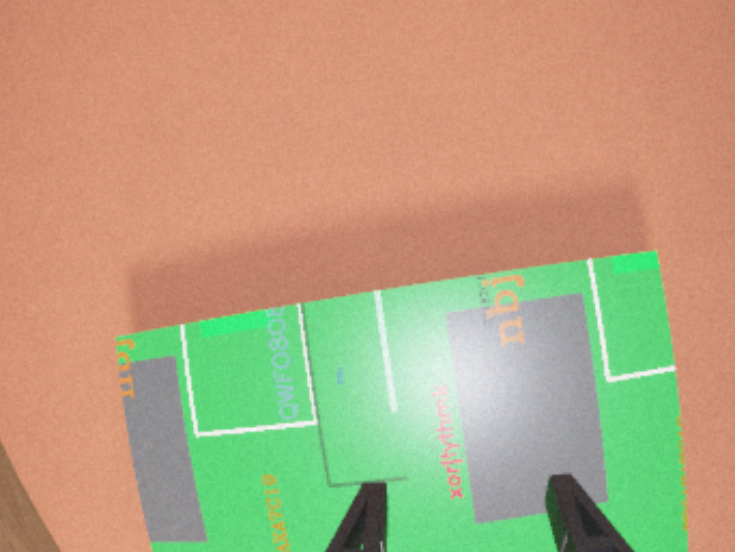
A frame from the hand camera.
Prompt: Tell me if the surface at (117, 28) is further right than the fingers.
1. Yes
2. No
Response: 2. No

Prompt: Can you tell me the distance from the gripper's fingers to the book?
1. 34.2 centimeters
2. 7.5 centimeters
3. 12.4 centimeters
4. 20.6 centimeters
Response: 2. 7.5 centimeters

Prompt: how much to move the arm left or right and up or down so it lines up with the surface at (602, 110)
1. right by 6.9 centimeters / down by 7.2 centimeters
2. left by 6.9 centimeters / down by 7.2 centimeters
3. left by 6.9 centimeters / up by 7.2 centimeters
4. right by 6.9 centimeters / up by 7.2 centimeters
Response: 4. right by 6.9 centimeters / up by 7.2 centimeters

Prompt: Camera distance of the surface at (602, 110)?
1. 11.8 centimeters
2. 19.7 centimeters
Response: 2. 19.7 centimeters

